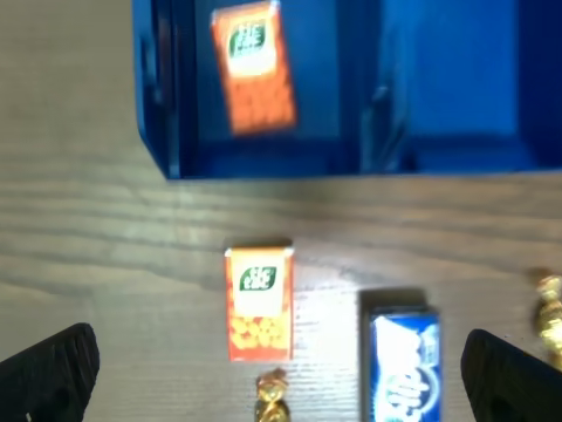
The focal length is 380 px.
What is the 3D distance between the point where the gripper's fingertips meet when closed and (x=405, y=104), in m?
0.097

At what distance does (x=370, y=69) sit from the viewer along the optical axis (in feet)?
0.535

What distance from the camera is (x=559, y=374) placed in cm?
6.7

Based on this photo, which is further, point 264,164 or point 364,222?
point 364,222

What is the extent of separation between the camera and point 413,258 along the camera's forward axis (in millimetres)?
223

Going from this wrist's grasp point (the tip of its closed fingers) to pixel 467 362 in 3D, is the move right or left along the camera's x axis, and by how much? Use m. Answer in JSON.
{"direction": "right", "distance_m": 0.046}

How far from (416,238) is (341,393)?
0.332 feet

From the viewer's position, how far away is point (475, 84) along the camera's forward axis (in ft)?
0.707

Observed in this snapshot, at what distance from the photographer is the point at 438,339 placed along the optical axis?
0.202 metres

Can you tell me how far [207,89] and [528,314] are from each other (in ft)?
0.745

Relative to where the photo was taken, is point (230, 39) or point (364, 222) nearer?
point (230, 39)

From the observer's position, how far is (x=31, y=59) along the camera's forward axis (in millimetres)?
215

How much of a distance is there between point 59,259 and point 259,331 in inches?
4.89

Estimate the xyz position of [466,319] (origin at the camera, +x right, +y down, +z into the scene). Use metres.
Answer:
(0.109, 0.064, 0.224)

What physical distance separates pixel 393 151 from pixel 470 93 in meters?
0.099

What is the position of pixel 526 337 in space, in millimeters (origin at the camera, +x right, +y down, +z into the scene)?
(145, 74, 226)

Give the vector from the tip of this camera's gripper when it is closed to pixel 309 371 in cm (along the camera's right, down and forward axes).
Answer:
(1.9, 5.8, 12.7)

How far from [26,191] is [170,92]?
0.122 metres

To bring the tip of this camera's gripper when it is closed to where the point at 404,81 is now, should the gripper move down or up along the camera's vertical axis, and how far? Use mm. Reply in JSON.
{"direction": "up", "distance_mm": 82}

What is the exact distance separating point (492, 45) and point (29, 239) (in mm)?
288

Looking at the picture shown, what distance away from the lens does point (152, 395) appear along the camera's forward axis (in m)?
0.221

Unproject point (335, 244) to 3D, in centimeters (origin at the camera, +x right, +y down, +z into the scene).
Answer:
(3.2, 1.9, 22.2)

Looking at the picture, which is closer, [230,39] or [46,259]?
[230,39]

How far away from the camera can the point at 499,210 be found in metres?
0.224

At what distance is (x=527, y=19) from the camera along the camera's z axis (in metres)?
0.207
